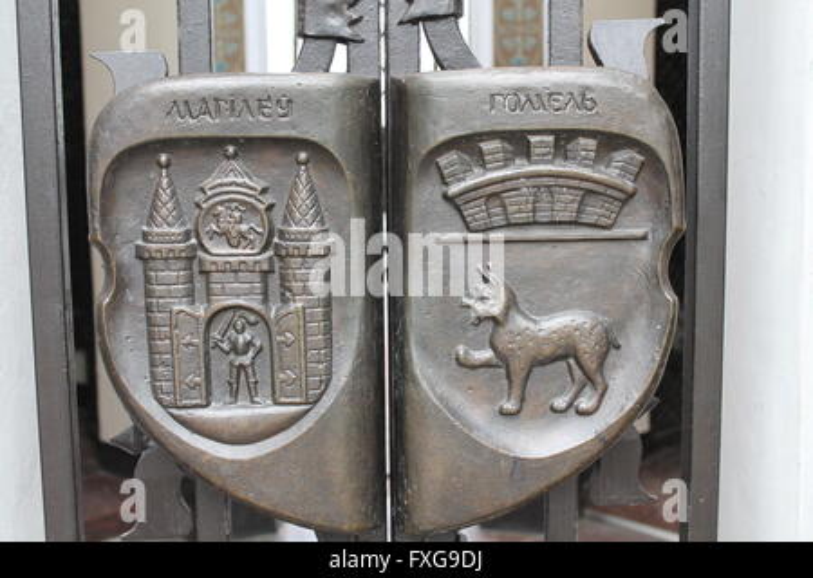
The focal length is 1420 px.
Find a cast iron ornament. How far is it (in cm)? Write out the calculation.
Position in the image: (550, 286)
Endpoints: (488, 517), (568, 69)
Size in the image = sqrt((568 - 488)^2 + (517 - 69)^2) = 455 px
Actual size: about 30.7 cm
Depth = focal length * actual size / size in the image = 1420 * 30.7 / 455 = 95.8 cm
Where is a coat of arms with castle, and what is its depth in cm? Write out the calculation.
Position in the image: (233, 302)
Endpoints: (233, 147), (241, 439)
Size in the image = sqrt((241 - 233)^2 + (439 - 147)^2) = 292 px
Actual size: about 19.6 cm
Depth = focal length * actual size / size in the image = 1420 * 19.6 / 292 = 95.3 cm
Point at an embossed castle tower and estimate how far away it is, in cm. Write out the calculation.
Position in the image: (165, 277)
Endpoints: (163, 403), (168, 156)
Size in the image = sqrt((168 - 163)^2 + (403 - 156)^2) = 247 px
Actual size: about 16.5 cm
Depth = focal length * actual size / size in the image = 1420 * 16.5 / 247 = 94.9 cm
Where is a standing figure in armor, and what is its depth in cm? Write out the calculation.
Position in the image: (241, 358)
Endpoints: (235, 318), (253, 403)
Size in the image = sqrt((253 - 235)^2 + (403 - 318)^2) = 87 px
Actual size: about 5.8 cm
Depth = focal length * actual size / size in the image = 1420 * 5.8 / 87 = 94.7 cm
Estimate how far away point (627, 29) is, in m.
0.962
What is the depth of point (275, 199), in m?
0.950
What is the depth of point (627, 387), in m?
0.966
